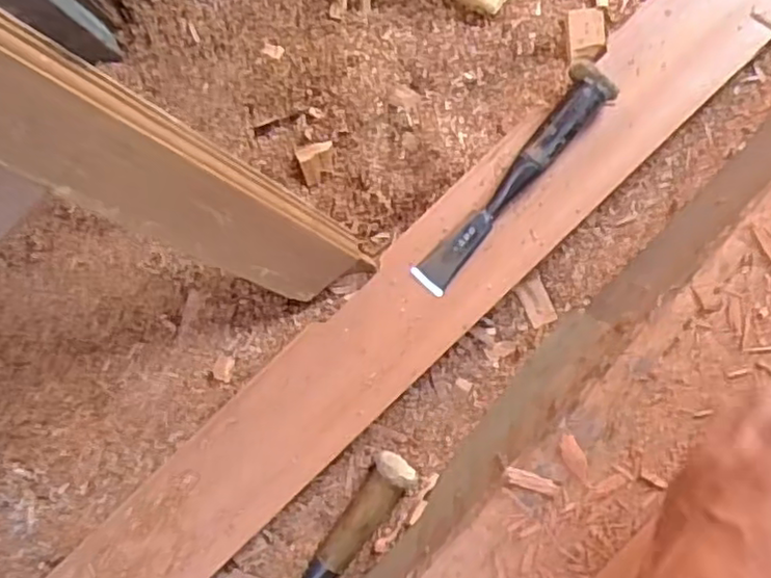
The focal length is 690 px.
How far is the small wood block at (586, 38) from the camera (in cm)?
66.9
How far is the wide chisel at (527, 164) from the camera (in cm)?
62.5
